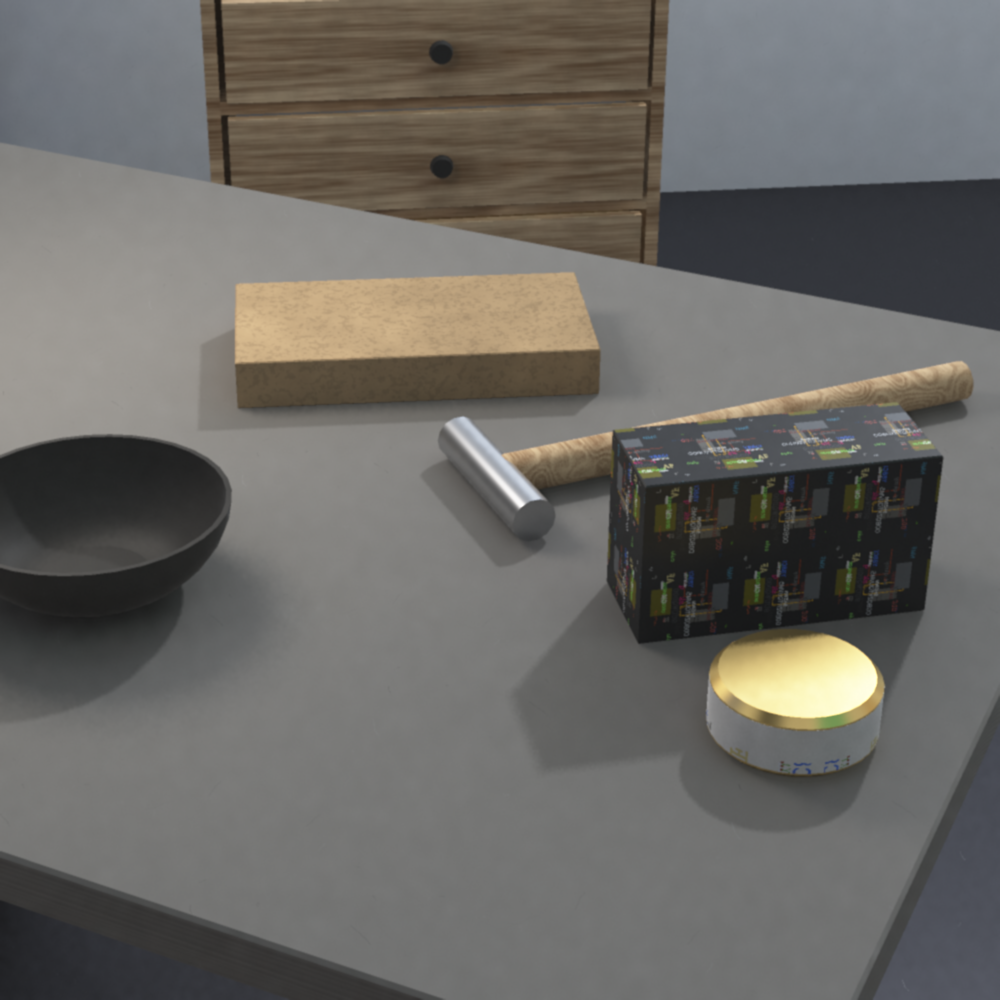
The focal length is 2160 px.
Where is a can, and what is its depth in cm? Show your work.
Location: (794, 702)
Opposite edges: (708, 695), (881, 710)
Size in the image = sqrt((881 - 708)^2 + (710 - 695)^2) = 174 px
Real size ≈ 8.3 cm
Distance from the camera = focal length * real size / size in the image = 2160 * 8.3 / 174 = 103.0 cm
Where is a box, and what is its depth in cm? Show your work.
Location: (771, 521)
Opposite edges: (608, 538), (936, 506)
Size in the image = sqrt((936 - 608)^2 + (538 - 506)^2) = 330 px
Real size ≈ 17.4 cm
Distance from the camera = focal length * real size / size in the image = 2160 * 17.4 / 330 = 113.9 cm
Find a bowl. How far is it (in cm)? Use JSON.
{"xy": [105, 522], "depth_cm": 122.6}
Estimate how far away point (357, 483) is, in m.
1.287
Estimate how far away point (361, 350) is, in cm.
137.2
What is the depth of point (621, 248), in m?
2.644
